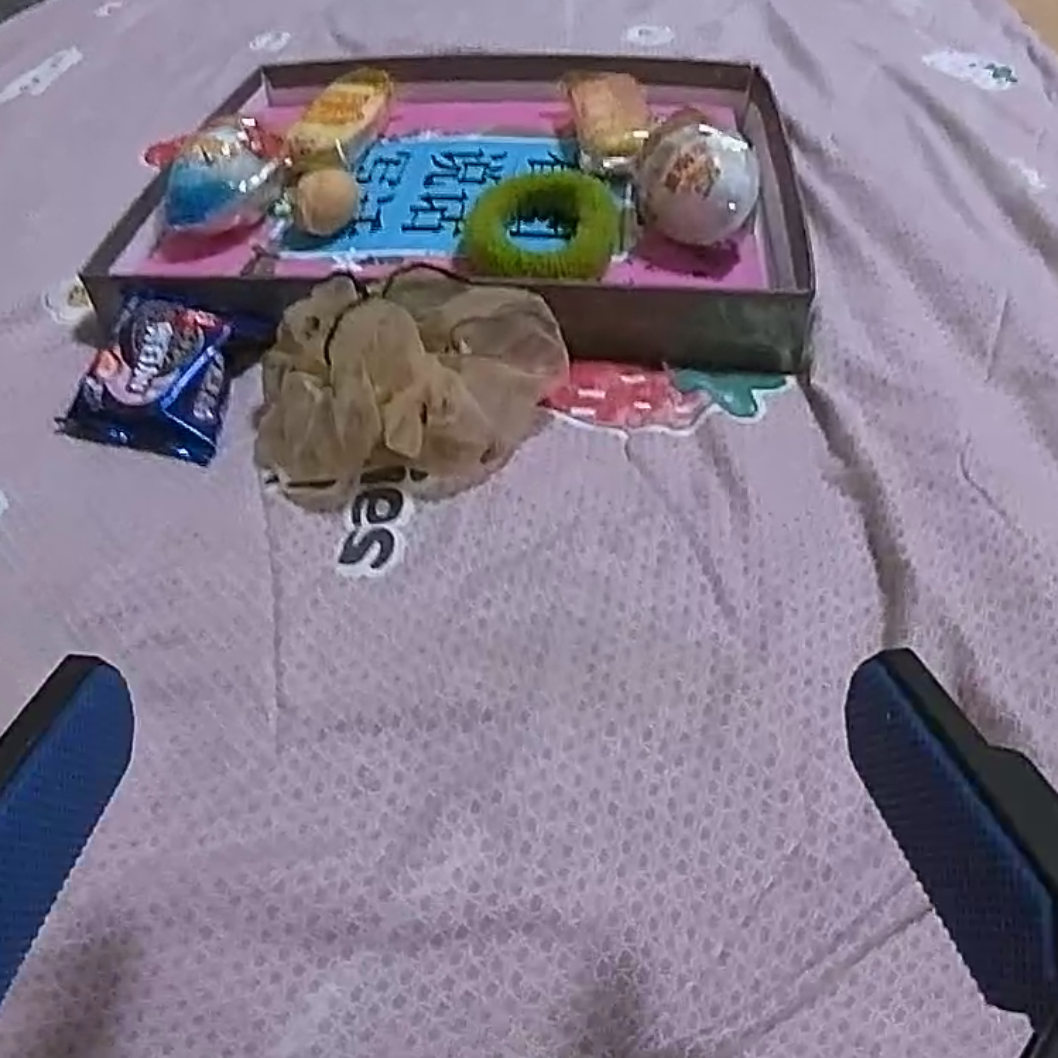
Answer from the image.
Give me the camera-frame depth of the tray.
0.308 meters
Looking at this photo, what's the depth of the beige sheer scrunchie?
0.260 meters
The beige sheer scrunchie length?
0.105 meters
